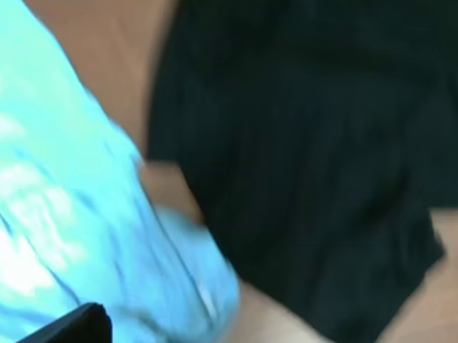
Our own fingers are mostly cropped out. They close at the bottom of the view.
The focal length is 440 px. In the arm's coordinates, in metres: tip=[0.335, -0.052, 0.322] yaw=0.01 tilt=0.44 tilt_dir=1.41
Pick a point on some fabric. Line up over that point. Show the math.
Fabric: at (16, 232)
Where the gripper would land: (265, 201)
Offset right in the picture ≈ -0.236 m
Offset up in the picture ≈ -0.032 m
Picture right, in the arm's axes = (cos(yaw), sin(yaw)) = (cos(0.01), sin(0.01)) = (1.000, 0.010)
Picture up, in the arm's axes = (-sin(yaw), cos(yaw)) = (-0.010, 1.000)
Move = offset right × picture right + offset up × picture up = -0.236 × (1.000, 0.010) + (-0.032) × (-0.010, 1.000) = (-0.236, -0.034) m
Goal = tip + move = (0.335, -0.052) + (-0.236, -0.034) = (0.099, -0.086) m
Distance to move = √((-0.236)² + (-0.034)²) = 0.238 m
Lined up before moving (within 0.02 m)? 0.238 ≥ 0.02, so no
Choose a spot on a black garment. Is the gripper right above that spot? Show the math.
Black garment: at (391, 85)
Where the gripper would land: (265, 201)
Offset right in the picture ≈ 0.124 m
Offset up in the picture ≈ 0.117 m
Picture right, in the arm's axes = (cos(yaw), sin(yaw)) = (cos(0.01), sin(0.01)) = (1.000, 0.010)
Picture up, in the arm's axes = (-sin(yaw), cos(yaw)) = (-0.010, 1.000)
Move = offset right × picture right + offset up × picture up = 0.124 × (1.000, 0.010) + 0.117 × (-0.010, 1.000) = (0.123, 0.118) m
Goal = tip + move = (0.335, -0.052) + (0.123, 0.118) = (0.458, 0.066) m
Distance to move = √(0.123² + 0.118²) = 0.170 m
Lined up (within 0.02 m)? 0.170 ≥ 0.02, so no
